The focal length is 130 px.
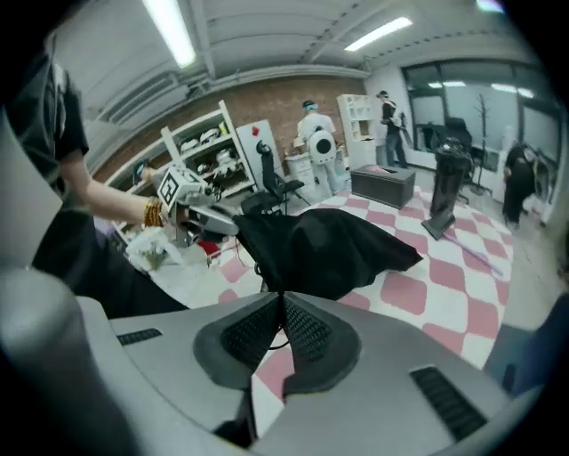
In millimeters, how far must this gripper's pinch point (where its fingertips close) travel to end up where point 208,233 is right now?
224

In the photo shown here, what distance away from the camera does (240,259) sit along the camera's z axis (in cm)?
37.6

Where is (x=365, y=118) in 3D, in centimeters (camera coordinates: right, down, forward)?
(217.2, -285.8, 263.0)

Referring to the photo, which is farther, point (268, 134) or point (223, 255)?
point (268, 134)

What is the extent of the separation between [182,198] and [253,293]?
0.785 ft

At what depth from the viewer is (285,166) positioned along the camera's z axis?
2921 millimetres

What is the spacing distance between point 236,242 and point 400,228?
0.499 meters

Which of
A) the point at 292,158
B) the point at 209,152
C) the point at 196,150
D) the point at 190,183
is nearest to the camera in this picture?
the point at 190,183

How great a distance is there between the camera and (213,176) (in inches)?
80.80

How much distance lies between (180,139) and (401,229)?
3180mm

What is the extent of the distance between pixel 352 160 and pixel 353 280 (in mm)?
3786

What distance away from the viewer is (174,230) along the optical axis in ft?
0.825

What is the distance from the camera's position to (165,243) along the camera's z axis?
1220 millimetres

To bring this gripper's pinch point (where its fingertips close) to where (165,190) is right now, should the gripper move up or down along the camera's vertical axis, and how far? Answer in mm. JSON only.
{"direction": "up", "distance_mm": 125}

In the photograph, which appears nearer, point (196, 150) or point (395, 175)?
point (395, 175)

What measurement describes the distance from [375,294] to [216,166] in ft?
8.333

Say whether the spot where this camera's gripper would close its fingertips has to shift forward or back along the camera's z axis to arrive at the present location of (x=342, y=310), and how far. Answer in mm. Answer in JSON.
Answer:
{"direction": "back", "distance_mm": 36}

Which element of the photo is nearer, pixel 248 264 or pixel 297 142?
pixel 248 264

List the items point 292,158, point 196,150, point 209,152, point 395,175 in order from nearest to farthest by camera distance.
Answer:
1. point 395,175
2. point 196,150
3. point 209,152
4. point 292,158

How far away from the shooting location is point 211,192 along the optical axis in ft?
0.909

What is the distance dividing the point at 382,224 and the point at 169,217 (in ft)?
1.660

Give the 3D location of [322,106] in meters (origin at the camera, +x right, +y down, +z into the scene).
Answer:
(0.930, -2.859, 2.502)

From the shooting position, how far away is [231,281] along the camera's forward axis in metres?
0.313

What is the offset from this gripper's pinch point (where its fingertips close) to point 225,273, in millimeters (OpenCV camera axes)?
(-150, 75, 234)

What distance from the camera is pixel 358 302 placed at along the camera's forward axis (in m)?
0.193

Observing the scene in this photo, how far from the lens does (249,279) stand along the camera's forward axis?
12.10 inches

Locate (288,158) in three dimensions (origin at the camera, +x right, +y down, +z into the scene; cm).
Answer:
(11.5, -145.4, 270.7)
